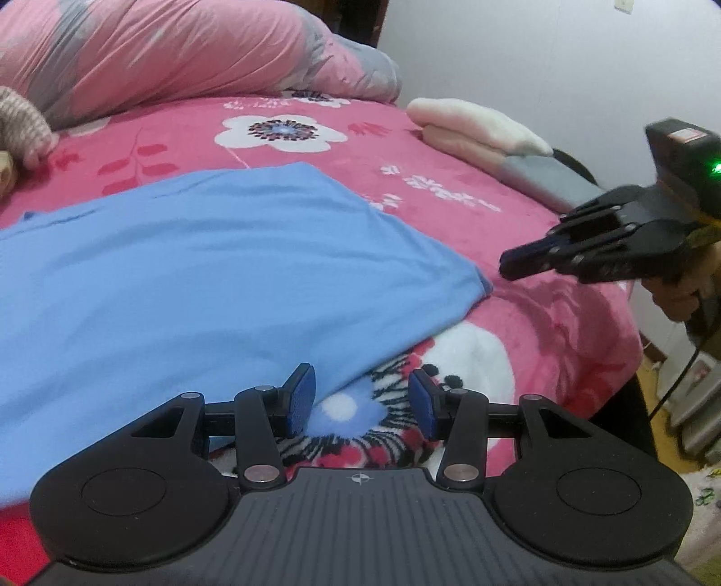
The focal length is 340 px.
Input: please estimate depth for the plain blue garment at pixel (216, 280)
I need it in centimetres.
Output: 20.2 centimetres
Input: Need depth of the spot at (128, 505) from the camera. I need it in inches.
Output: 1.8 inches
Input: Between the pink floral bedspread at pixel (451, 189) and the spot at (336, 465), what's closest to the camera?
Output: the spot at (336, 465)
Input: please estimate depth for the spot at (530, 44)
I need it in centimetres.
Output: 107.2 centimetres
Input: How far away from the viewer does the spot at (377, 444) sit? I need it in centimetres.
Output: 14.2 centimetres
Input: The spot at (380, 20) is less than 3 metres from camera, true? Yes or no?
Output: yes
